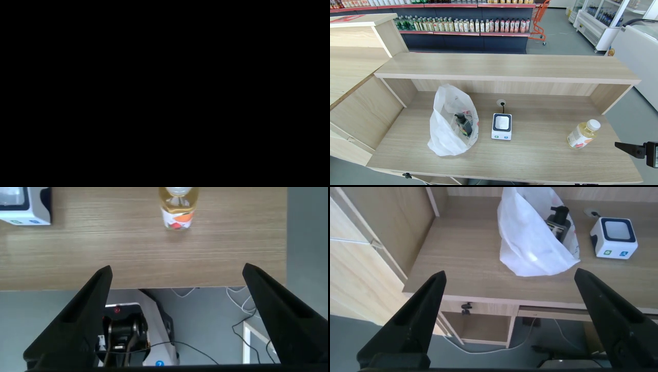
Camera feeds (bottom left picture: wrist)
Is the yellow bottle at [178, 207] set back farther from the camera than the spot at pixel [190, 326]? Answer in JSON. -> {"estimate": false}
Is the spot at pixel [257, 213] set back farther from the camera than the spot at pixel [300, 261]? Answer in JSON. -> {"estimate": false}
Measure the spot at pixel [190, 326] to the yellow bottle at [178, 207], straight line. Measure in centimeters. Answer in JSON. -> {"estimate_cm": 94.8}
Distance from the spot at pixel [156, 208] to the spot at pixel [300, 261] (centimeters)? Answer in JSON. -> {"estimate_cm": 112.2}
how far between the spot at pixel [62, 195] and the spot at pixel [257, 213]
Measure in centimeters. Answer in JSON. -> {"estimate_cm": 45.3}
